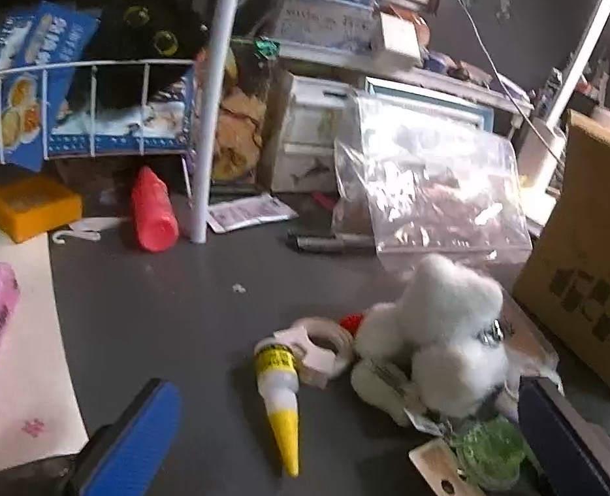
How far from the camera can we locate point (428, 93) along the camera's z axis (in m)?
0.393

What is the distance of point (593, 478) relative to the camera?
55 mm

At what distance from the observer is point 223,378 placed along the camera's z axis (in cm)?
21.2

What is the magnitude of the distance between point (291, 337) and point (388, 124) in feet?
0.744

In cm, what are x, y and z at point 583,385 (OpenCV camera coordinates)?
(21.5, 10.7, 24.4)

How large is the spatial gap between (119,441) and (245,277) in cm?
21.7

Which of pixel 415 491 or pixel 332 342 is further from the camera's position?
pixel 332 342

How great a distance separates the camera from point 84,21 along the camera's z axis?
8.36 inches

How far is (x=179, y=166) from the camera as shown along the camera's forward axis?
37.5 centimetres

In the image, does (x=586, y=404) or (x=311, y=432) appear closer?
(x=311, y=432)

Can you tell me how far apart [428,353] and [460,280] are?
0.041 metres

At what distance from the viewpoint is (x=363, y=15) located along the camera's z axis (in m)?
0.344

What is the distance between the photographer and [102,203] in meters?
0.340

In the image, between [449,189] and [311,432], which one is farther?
[449,189]

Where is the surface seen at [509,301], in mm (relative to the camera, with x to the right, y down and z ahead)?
(167, 44, 297)

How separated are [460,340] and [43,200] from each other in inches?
12.56

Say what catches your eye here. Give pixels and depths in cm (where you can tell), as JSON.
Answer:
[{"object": "tape roll", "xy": [322, 345]}, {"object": "yellow-tipped glue tube", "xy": [279, 396], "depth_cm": 19.0}]

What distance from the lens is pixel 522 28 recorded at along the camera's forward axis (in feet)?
1.799
